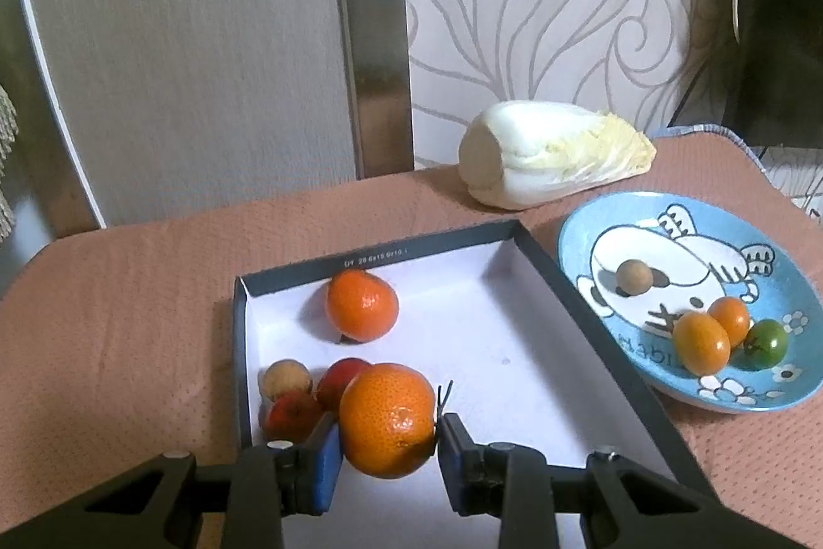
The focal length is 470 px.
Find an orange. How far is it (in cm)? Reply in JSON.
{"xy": [387, 407], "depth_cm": 13.9}
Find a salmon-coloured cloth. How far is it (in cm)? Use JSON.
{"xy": [103, 361], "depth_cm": 27.3}
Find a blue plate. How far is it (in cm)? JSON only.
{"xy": [702, 253], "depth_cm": 30.8}
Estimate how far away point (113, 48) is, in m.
0.316
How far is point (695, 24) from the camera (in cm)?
46.2
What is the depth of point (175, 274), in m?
0.335
